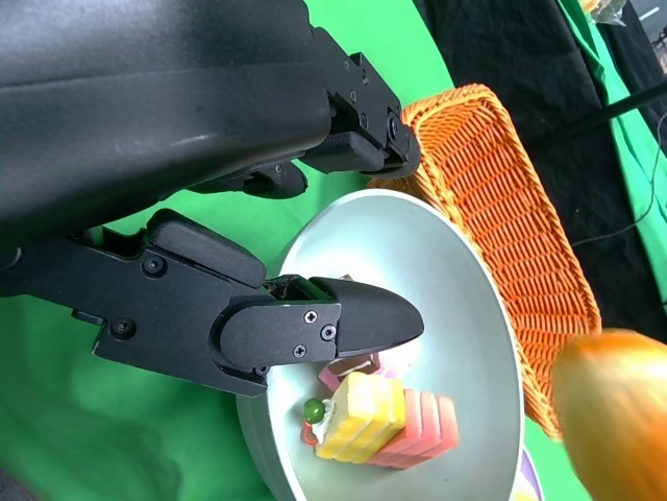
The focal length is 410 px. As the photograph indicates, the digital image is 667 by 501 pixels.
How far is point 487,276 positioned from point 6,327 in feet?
0.896

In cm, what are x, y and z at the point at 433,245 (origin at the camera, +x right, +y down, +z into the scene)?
(6.3, -0.4, 28.0)

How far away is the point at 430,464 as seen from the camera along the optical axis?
266 mm

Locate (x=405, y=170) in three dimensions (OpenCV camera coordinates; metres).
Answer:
(0.029, -0.037, 0.186)

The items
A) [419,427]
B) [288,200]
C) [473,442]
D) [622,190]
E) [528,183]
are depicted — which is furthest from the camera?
[622,190]

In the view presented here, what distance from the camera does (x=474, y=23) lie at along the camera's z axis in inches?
30.83

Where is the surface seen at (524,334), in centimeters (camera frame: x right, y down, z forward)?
(19.8, 8.9, 43.9)

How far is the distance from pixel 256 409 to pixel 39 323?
0.389ft

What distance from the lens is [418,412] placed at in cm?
23.1

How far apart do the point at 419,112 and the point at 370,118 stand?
0.162 metres

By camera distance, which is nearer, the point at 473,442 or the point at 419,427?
the point at 419,427

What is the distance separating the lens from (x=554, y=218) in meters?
0.415

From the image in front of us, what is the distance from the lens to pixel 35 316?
0.194m

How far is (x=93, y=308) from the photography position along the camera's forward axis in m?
0.093

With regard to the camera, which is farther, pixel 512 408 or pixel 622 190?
pixel 622 190

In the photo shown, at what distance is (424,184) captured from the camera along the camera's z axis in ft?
0.928

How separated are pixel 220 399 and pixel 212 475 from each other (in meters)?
0.040

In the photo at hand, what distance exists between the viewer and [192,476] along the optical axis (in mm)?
219

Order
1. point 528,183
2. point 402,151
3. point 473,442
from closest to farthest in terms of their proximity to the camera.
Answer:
1. point 402,151
2. point 473,442
3. point 528,183

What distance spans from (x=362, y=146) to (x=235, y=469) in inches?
7.73

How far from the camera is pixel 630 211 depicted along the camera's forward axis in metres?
0.774

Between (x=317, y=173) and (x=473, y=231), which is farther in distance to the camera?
(x=473, y=231)

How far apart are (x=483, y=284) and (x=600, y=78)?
659mm
